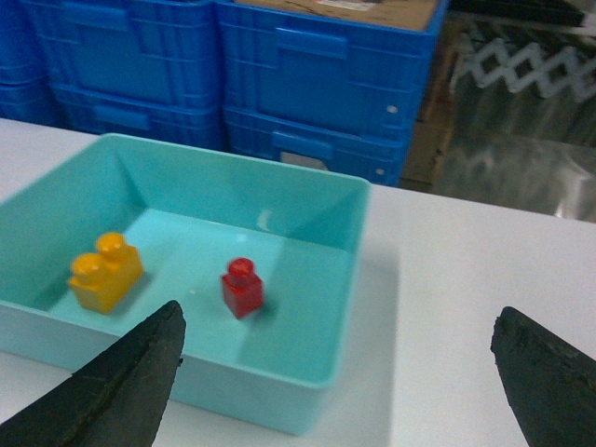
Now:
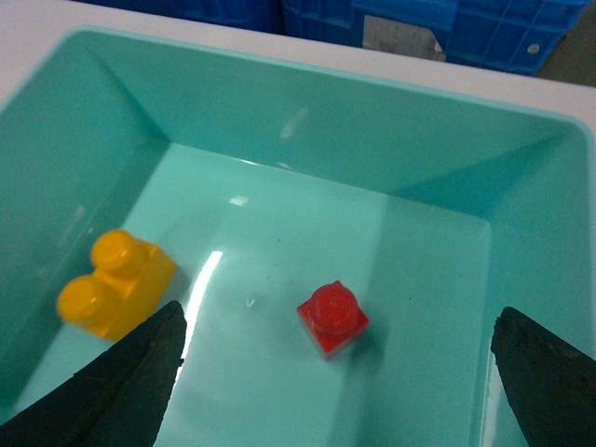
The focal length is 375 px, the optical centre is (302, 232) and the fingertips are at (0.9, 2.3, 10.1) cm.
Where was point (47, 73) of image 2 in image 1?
[86, 154]
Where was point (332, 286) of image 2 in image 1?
[241, 259]
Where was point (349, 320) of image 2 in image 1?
[250, 276]
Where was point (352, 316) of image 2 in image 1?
[252, 274]
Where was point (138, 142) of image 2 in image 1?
[125, 206]
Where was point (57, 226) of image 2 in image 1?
[69, 242]
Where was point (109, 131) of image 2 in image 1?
[111, 194]
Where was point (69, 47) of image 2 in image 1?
[101, 142]
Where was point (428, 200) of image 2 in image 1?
[309, 239]
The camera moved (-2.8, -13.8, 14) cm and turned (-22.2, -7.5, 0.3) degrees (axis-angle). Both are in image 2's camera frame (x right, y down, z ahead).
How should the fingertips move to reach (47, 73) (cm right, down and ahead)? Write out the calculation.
Same point in image 1: (86, 154)
Lens distortion: small
With the camera's turn undone = (86, 154) rotated by (22.2, 7.5, -0.3) degrees = (117, -7)
Disparity in y = -7 - 73 = -80 px
Pixels from centre = -7 - 232 = -239 px
Depth = (focal length × move down - pixels from centre × move ahead) / disparity = (375 × (-13.8) - (-239) × 14) / (-80) = (-5175 - (-3346)) / (-80) = -1829 / (-80) = 22.9 cm
Right of the camera ≈ -15.6 cm
Down from the camera ≈ -9.9 cm
Offset = (right, down, depth) - fingertips = (-15.6, -9.9, 22.9) - (0.9, 2.3, 10.1) = (-16.5, -12.2, 12.8) cm
Between the fingers? no
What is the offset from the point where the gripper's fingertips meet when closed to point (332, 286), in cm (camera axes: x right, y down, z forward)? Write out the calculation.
Same point in image 1: (241, 259)
Lens distortion: small
With the camera's turn undone = (241, 259) rotated by (22.2, 7.5, -0.3) degrees = (289, 110)
Disparity in y = 110 - 286 = -176 px
Pixels from centre = 110 - 232 = -122 px
Depth = (focal length × move down - pixels from centre × move ahead) / disparity = (375 × (-13.8) - (-122) × 14) / (-176) = (-5175 - (-1708)) / (-176) = -3467 / (-176) = 19.7 cm
Right of the camera = (x - centre x) × depth / focal length = (332 - 302) × 19.7 / 375 = 1.6 cm
Down from the camera = (y - centre y) × depth / focal length = (286 - 232) × 19.7 / 375 = 2.8 cm
Offset = (right, down, depth) - fingertips = (1.6, 2.8, 19.7) - (0.9, 2.3, 10.1) = (0.7, 0.5, 9.6) cm
Between the fingers? no
